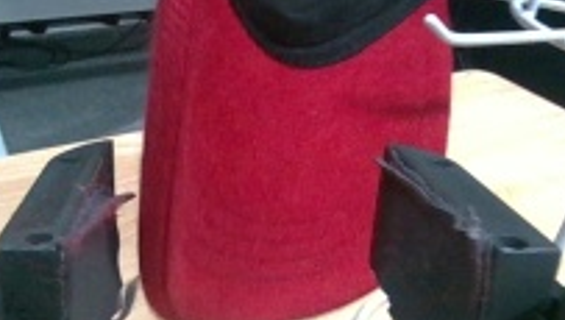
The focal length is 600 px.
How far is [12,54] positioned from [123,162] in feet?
5.28

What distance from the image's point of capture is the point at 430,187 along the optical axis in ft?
0.31

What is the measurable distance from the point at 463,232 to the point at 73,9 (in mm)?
1638

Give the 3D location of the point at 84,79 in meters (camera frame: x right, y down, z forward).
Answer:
(-0.604, -0.248, 1.781)

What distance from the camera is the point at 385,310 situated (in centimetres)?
37.8

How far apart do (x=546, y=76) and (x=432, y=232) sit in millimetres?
1492

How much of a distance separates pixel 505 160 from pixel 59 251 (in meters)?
0.55

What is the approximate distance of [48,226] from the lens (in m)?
0.07

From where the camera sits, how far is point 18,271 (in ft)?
0.23

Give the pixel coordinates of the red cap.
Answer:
[271, 143]

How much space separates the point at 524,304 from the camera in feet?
0.26

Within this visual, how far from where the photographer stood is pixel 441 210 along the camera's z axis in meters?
0.09

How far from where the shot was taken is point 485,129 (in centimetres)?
61.3

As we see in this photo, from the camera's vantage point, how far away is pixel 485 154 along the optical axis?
0.57 m

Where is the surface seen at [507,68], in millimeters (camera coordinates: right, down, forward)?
(530, -219, 1545)

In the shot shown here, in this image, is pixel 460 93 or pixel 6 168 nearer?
pixel 6 168
